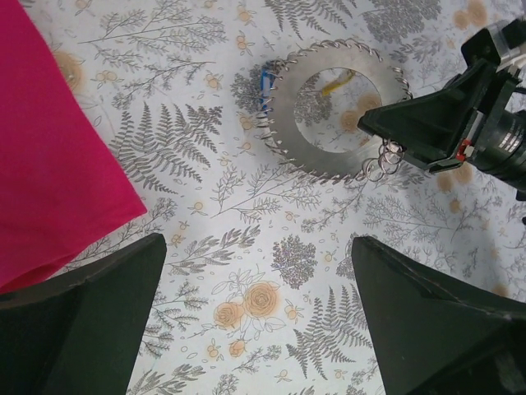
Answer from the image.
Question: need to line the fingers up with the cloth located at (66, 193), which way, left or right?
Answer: Going by the photo, left.

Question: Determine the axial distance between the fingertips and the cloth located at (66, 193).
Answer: Roughly 0.107 m ahead of the tips.

